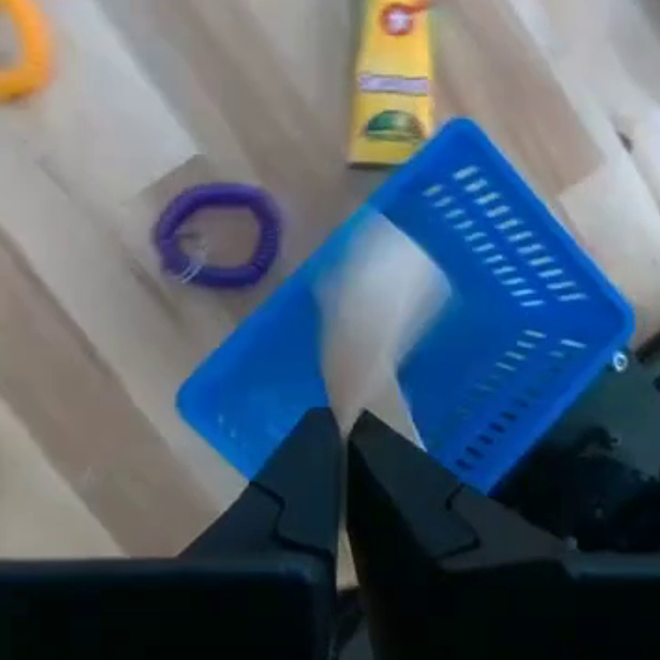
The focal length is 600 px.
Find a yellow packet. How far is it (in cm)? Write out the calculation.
Position in the image: (393, 75)
Endpoints: (356, 78), (432, 78)
Span in the image = 432 − 356 = 76 px
Actual span ≈ 3.4 cm
Distance = focal length × actual span / span in the image = 600 × 3.4 / 76 = 26.8 cm
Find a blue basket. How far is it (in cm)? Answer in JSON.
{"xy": [525, 337], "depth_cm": 28.4}
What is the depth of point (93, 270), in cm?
25.7
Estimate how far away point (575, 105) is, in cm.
29.5
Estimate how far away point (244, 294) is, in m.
0.27
